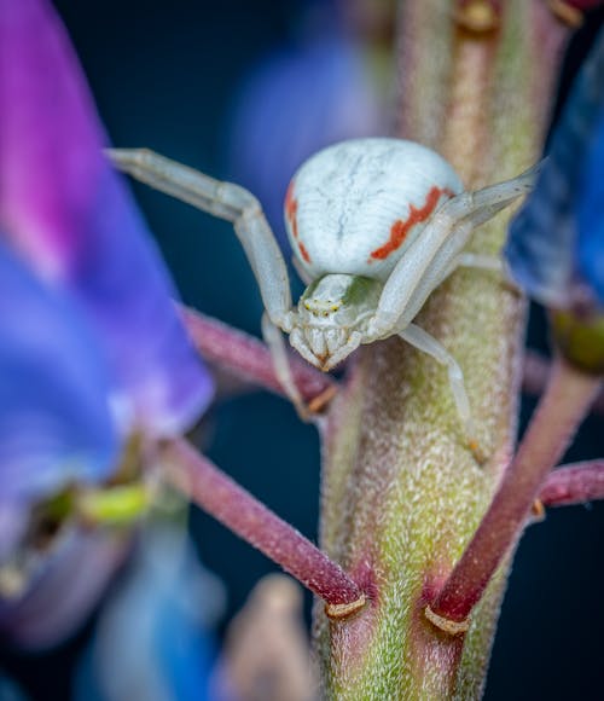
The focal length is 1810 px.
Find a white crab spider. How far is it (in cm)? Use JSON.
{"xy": [349, 244], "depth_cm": 6.6}
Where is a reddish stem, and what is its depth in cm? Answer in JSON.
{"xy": [517, 490], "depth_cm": 5.7}
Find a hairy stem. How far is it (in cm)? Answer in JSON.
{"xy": [256, 525], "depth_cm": 6.3}
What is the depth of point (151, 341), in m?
0.07
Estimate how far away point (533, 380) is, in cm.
7.6
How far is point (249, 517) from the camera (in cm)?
6.3
